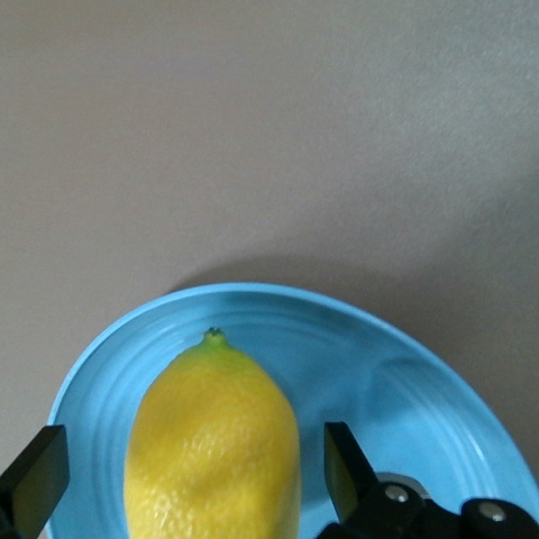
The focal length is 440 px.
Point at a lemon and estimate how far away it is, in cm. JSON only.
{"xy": [213, 444], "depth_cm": 12.6}
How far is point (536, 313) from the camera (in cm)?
14.9
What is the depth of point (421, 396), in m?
0.153
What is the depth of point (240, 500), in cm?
12.2
